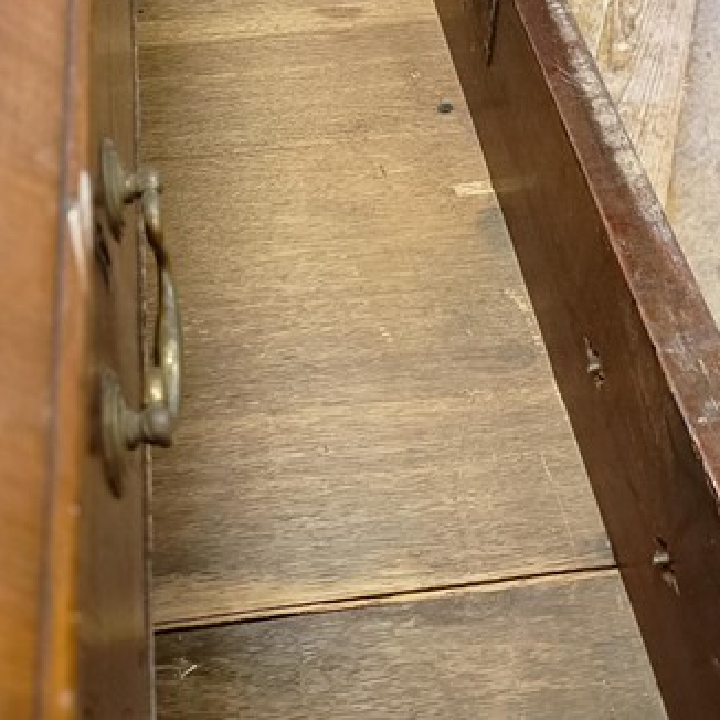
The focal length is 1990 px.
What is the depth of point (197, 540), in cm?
73.6
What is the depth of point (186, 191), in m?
0.838
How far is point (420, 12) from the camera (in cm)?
91.0
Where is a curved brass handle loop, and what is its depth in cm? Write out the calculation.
Location: (164, 316)
Edge pixels: (107, 138), (155, 445)
Apparent span = sqrt((155 - 107)^2 + (445 - 138)^2) = 311 px
True span ≈ 9.6 cm
Distance from the camera = focal length * true span / apparent span = 1990 * 9.6 / 311 = 61.4 cm
